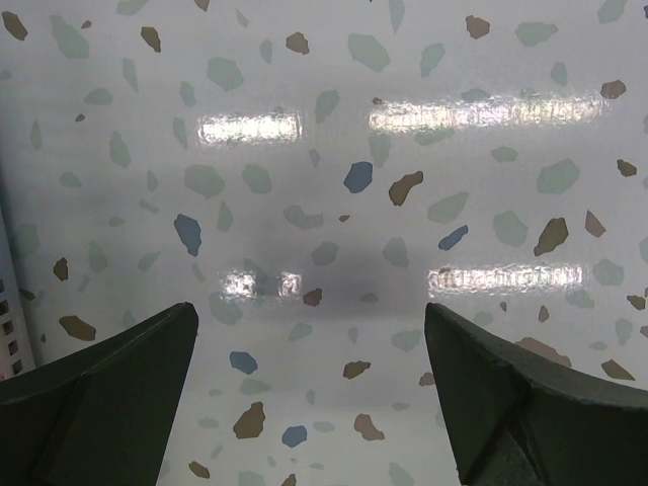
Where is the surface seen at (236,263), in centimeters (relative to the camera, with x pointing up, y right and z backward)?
(-0.9, -4.7, -19.9)

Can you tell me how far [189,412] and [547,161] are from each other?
0.736ft

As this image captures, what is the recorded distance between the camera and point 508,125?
177 mm

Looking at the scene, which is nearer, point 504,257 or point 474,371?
point 474,371

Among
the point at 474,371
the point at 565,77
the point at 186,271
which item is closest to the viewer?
the point at 474,371

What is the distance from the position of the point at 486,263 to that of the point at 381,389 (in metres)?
0.09

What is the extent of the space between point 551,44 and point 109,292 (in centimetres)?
24.2

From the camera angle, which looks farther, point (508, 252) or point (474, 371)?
point (508, 252)

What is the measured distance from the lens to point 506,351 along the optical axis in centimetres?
9.5

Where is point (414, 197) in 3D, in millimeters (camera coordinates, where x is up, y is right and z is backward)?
(23, 40, -186)

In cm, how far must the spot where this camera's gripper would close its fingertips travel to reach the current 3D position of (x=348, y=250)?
5.3

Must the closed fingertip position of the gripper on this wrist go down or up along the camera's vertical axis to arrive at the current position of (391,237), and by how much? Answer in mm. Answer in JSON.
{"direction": "up", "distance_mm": 29}

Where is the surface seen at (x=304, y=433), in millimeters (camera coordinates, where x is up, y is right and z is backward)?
(-103, -15, -216)

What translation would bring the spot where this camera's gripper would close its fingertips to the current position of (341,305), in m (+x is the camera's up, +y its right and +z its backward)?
(-0.005, 0.014, -0.051)

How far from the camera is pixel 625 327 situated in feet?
0.63

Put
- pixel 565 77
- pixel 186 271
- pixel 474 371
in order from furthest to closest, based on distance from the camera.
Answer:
pixel 186 271 → pixel 565 77 → pixel 474 371

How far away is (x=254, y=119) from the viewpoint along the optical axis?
0.18 meters

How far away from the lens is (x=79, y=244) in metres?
0.20

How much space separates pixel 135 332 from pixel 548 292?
180mm

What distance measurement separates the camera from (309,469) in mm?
221

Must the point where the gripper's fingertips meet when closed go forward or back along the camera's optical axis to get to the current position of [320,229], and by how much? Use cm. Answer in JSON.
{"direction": "forward", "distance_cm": 4.4}

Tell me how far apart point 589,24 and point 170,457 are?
11.90 inches

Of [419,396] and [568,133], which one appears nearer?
[568,133]

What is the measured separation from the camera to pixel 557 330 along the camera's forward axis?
7.66 inches

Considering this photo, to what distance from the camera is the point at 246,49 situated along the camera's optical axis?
0.582 ft

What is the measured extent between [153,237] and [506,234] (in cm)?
17.4

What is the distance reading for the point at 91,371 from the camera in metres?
0.08
